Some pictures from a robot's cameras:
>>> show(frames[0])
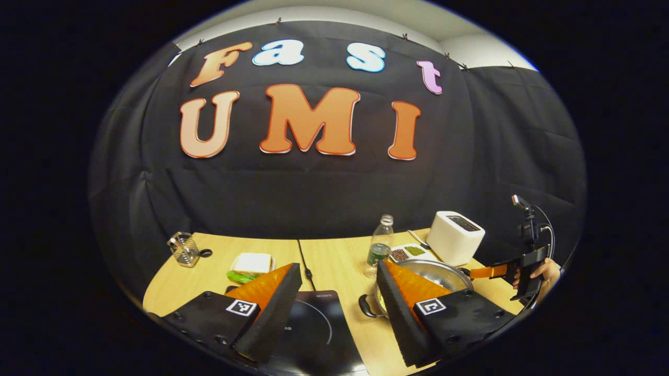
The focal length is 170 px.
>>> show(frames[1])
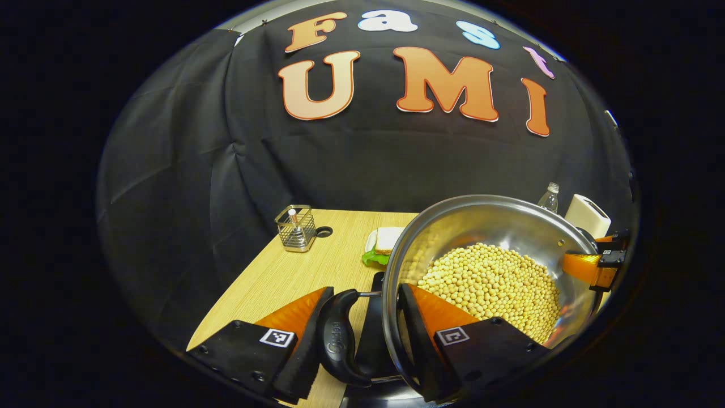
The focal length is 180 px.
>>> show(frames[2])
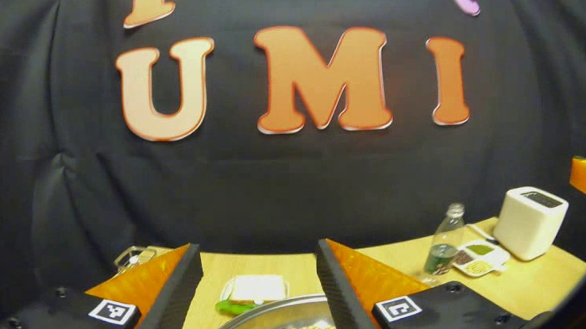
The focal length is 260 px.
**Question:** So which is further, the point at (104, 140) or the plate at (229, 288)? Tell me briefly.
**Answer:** the point at (104, 140)

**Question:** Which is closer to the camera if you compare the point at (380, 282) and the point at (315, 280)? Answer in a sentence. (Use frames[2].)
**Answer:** The point at (380, 282) is closer to the camera.

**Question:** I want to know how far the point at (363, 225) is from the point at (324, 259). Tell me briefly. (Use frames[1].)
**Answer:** approx 18.7 cm

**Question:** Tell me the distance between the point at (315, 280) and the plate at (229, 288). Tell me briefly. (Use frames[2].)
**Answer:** 20.0 cm

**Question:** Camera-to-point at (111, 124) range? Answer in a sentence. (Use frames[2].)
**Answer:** I'd estimate 61.8 cm.

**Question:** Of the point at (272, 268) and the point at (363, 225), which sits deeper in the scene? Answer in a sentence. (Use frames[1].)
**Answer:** The point at (363, 225), it's more distant.

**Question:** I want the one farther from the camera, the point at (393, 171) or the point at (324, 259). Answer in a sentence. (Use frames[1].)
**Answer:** The point at (393, 171), it's more distant.

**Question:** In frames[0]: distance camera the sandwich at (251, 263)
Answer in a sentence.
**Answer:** I'd estimate 40.2 cm.

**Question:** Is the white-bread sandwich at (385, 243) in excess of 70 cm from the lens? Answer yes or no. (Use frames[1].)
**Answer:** No

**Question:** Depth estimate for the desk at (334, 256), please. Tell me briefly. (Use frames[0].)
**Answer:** 54.6 cm or so.

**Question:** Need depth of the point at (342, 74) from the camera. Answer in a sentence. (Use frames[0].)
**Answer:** It's 52.4 cm away.

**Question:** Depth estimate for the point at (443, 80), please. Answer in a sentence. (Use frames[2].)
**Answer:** It's roughly 58.8 cm from the lens.

